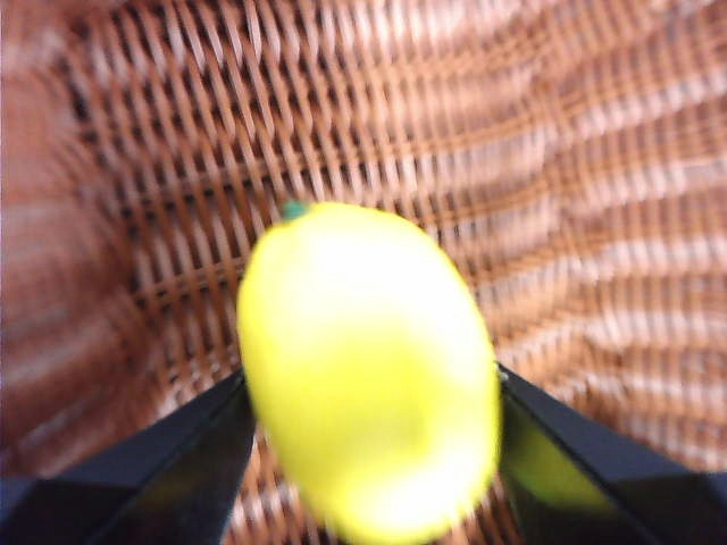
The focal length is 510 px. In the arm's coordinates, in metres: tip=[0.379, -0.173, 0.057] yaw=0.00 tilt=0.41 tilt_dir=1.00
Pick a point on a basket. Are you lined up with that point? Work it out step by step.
Basket: at (569, 170)
Going straight down, the gripper lands at: (376, 397)
Offset right in the image ≈ 0.069 m
Offset up in the image ≈ 0.060 m
Image right, in the arm's axes = (cos(yaw), sin(yaw)) = (cos(0.00), sin(0.00)) = (1.000, 0.000)
Image up, in the arm's axes = (-sin(yaw), cos(yaw)) = (0.000, 1.000)
Move = offset right × image right + offset up × image up = 0.069 × (1.000, 0.000) + 0.060 × (0.000, 1.000) = (0.069, 0.060) m
New position = tip + move = (0.379, -0.173) + (0.069, 0.060) = (0.448, -0.113) m
Length of the move = √(0.069² + 0.060²) = 0.091 m
Lined up (within 0.02 m)? 0.091 ≥ 0.02, so no
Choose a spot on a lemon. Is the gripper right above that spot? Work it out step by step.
Lemon: at (369, 365)
Going straight down, the gripper lands at: (376, 397)
Offset right in the image ≈ -0.008 m
Offset up in the image ≈ 0.013 m
Image right, in the arm's axes = (cos(yaw), sin(yaw)) = (cos(0.00), sin(0.00)) = (1.000, 0.000)
Image up, in the arm's axes = (-sin(yaw), cos(yaw)) = (0.000, 1.000)
Move = offset right × image right + offset up × image up = -0.008 × (1.000, 0.000) + 0.013 × (0.000, 1.000) = (-0.008, 0.013) m
New position = tip + move = (0.379, -0.173) + (-0.008, 0.013) = (0.371, -0.160) m
Length of the move = √((-0.008)² + 0.013²) = 0.015 m
Lined up (within 0.02 m)? 0.015 < 0.02, so yes
